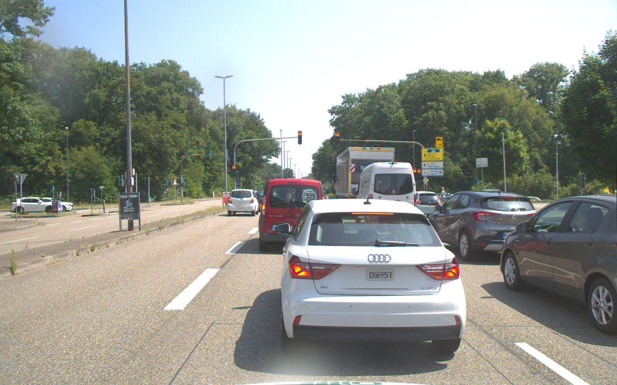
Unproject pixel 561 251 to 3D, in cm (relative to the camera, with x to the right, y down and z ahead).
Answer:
(328, 79, 688)

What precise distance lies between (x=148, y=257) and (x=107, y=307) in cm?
490

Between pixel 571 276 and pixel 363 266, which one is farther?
pixel 571 276

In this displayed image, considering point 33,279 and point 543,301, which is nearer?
point 543,301

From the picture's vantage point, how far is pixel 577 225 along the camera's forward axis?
6856 millimetres

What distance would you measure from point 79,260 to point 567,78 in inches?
971

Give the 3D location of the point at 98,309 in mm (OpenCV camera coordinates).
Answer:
(-2740, 1460, 6604)

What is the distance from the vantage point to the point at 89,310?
21.5 ft

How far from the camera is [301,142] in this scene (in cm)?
4728

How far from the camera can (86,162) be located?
243ft

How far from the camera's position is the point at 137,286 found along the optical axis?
8.22m

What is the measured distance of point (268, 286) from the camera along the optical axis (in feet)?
27.4

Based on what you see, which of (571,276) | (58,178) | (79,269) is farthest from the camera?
(58,178)

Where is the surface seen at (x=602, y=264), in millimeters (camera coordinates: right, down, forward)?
(3288, 811, 5903)

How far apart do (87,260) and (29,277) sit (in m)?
2.14

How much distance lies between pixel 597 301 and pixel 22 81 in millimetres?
41195

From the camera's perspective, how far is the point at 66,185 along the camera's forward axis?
7247 centimetres

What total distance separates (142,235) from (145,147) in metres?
66.4

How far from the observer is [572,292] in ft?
21.6

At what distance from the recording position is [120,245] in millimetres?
14046

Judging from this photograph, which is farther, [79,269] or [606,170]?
[606,170]

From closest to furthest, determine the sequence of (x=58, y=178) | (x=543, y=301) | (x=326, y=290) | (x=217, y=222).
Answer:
1. (x=326, y=290)
2. (x=543, y=301)
3. (x=217, y=222)
4. (x=58, y=178)

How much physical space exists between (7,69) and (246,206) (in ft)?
57.4
